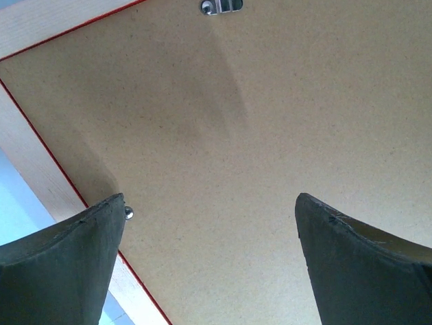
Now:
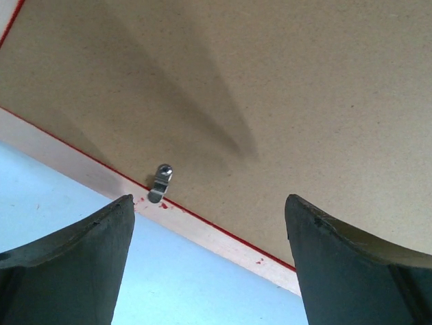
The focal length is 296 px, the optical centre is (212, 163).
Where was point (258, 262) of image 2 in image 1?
out of view
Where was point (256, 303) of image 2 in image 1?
out of view
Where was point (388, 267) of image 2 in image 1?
on the gripper
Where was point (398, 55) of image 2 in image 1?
hidden
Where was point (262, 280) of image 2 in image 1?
out of view
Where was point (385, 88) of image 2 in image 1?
hidden
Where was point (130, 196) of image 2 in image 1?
on the gripper
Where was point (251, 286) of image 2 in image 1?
out of view
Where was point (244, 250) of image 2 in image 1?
out of view
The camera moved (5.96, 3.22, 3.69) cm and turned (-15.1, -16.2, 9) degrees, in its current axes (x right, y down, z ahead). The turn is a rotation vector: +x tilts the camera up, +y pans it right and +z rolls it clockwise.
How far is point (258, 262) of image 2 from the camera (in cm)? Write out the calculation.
Match in image 1: out of view, so can't triangulate
Estimated depth ≈ 19.4 cm
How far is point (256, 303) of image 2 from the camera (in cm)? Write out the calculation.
Match in image 1: out of view, so can't triangulate
Estimated depth ≈ 23.9 cm
